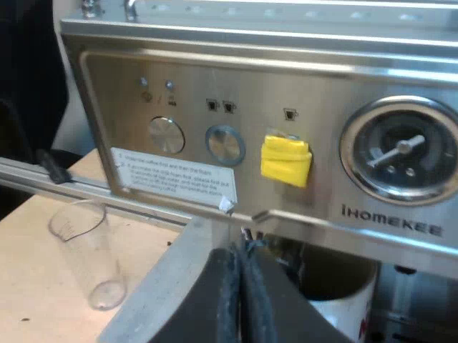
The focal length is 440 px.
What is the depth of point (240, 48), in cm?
17.3
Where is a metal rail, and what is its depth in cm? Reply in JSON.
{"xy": [71, 184], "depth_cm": 65.4}
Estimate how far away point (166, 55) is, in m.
0.186
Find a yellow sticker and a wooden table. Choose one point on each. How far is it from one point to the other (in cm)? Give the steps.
Yellow sticker: pixel (285, 160), depth ≈ 18.5 cm
Wooden table: pixel (28, 286), depth ≈ 51.3 cm
Offset in the image plane ≈ 29.3 cm
Depth offset = 51.3 - 18.5 = 32.8 cm
Distance = √(offset in the image plane² + depth offset²) = √(29.3² + 32.8²) = 44.0 cm
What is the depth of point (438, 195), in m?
0.172
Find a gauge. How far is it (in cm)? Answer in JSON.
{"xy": [401, 151], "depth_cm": 16.7}
